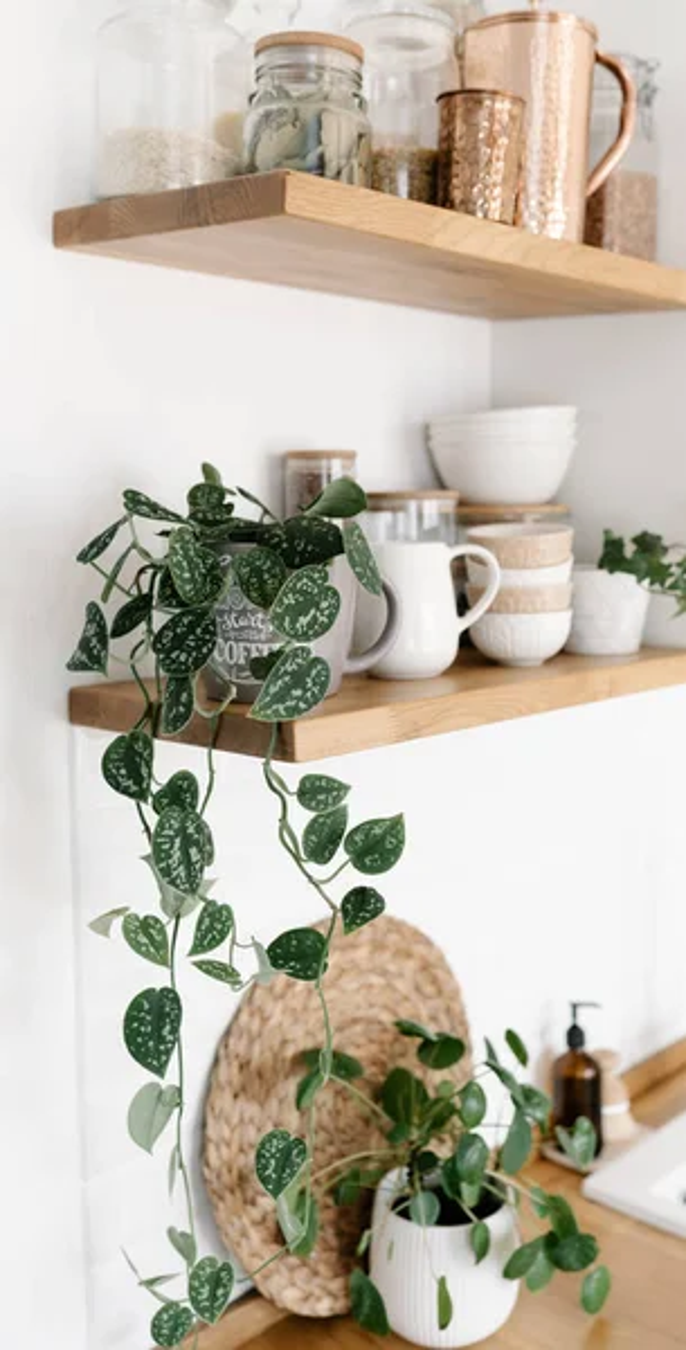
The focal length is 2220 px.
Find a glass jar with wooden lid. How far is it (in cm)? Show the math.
Pixel: (309, 109)
Edges: (291, 30), (325, 176)
Apparent size = √((325 - 291)² + (176 - 30)²) = 150 px
Physical size ≈ 12.0 cm
Distance = focal length · physical size / apparent size = 2220 · 12.0 / 150 = 177.6 cm
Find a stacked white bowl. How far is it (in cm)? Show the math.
Pixel: (504, 453)
Edges: (432, 457), (574, 448)
Apparent size = √((574 - 432)² + (457 - 448)²) = 142 px
Physical size ≈ 14.1 cm
Distance = focal length · physical size / apparent size = 2220 · 14.1 / 142 = 220.4 cm
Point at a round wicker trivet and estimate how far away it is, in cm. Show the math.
Pixel: (345, 1126)
Edges: (246, 1270), (390, 919)
Apparent size = √((390 - 246)² + (1270 - 919)²) = 379 px
Physical size ≈ 35.0 cm
Distance = focal length · physical size / apparent size = 2220 · 35.0 / 379 = 205.0 cm
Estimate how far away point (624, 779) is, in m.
2.457
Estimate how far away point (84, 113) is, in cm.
184.3
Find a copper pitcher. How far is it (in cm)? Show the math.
Pixel: (552, 109)
Edges: (525, 12), (581, 237)
Apparent size = √((581 - 525)² + (237 - 12)²) = 232 px
Physical size ≈ 21.0 cm
Distance = focal length · physical size / apparent size = 2220 · 21.0 / 232 = 200.9 cm
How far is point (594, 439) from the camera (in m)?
2.344
